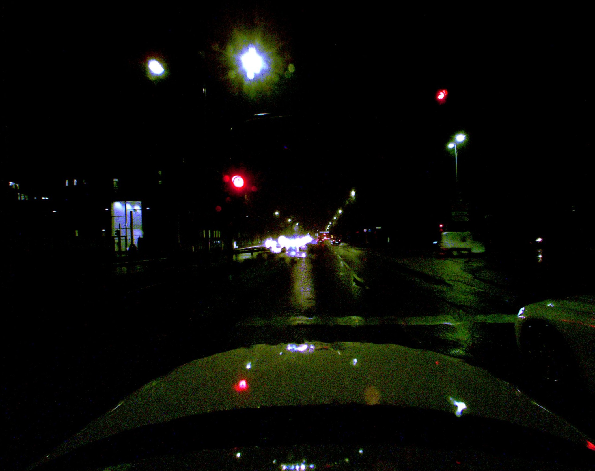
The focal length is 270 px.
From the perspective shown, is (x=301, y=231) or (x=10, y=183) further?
(x=301, y=231)

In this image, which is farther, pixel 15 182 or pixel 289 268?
pixel 289 268

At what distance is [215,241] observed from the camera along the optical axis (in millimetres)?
63472

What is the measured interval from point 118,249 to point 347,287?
2779 cm

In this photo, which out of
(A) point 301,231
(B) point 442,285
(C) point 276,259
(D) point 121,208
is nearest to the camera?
(B) point 442,285

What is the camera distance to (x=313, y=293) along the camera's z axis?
7632 mm

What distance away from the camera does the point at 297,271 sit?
1292cm

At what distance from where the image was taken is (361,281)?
955 cm

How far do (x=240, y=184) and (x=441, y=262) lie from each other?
12.0 metres

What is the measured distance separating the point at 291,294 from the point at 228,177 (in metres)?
4.19

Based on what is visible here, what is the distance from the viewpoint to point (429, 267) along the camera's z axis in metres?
12.9

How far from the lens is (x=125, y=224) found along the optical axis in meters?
29.8

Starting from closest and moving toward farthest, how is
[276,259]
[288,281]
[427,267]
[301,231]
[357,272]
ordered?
[288,281] < [357,272] < [427,267] < [276,259] < [301,231]

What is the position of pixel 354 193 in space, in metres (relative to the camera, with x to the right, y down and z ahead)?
(12.45, -8.89, 57.96)

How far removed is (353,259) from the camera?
18753 millimetres

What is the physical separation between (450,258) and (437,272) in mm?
6595

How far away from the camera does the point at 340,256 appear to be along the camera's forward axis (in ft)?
68.0

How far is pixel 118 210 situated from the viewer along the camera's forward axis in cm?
2949

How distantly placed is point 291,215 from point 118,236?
79.8 feet

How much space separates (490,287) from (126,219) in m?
32.3

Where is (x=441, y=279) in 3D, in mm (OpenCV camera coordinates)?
(5087, 1531, 9258)

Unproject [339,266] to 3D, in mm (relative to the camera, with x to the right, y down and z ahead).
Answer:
(2357, 1639, 14803)

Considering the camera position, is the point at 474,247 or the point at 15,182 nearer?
the point at 15,182
